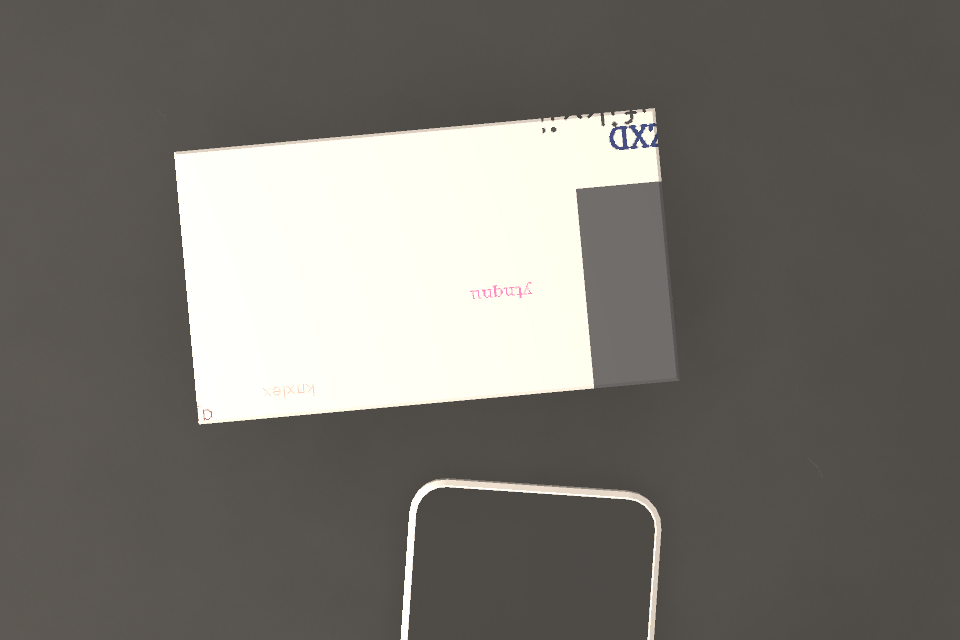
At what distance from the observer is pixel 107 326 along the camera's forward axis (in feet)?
1.720

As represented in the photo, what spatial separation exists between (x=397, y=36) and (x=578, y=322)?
12.5 cm

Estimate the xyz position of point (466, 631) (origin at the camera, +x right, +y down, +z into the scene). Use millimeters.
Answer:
(-4, 89, 516)

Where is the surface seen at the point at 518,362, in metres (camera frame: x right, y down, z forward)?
(0.010, 0.011, 0.445)

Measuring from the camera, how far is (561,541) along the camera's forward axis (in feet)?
1.692

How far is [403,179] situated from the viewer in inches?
17.53

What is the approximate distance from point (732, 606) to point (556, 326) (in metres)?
0.126

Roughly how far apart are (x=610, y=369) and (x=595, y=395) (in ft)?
0.261

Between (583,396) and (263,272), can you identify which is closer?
(263,272)

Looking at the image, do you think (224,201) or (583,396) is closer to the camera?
(224,201)

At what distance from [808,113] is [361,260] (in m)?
0.155

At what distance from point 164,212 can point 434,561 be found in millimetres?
128

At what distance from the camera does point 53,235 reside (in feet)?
1.720

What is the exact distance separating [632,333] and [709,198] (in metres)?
0.093

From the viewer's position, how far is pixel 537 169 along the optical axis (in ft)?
1.461

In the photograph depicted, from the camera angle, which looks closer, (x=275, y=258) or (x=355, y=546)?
(x=275, y=258)

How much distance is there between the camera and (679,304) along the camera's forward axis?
1.720 ft

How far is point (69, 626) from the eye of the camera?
0.524 meters

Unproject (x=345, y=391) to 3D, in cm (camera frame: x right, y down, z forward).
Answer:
(-3.3, 1.8, 44.5)

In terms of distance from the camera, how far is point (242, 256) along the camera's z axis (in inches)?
17.53

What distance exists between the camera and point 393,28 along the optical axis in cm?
52.4
